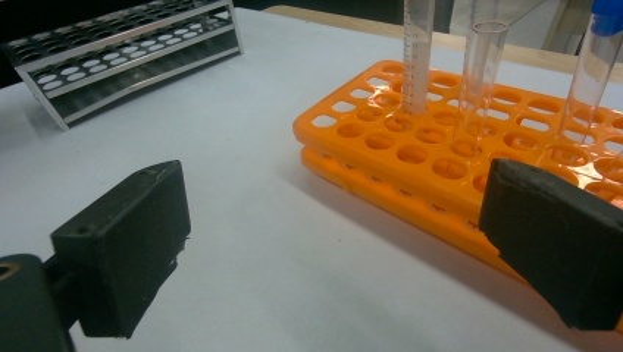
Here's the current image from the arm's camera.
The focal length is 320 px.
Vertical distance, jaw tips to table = 90 mm.
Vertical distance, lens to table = 171 mm.
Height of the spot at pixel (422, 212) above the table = 24 mm.
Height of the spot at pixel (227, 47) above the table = 16 mm.
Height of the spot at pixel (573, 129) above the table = 54 mm.
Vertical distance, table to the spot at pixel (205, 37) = 38 mm.
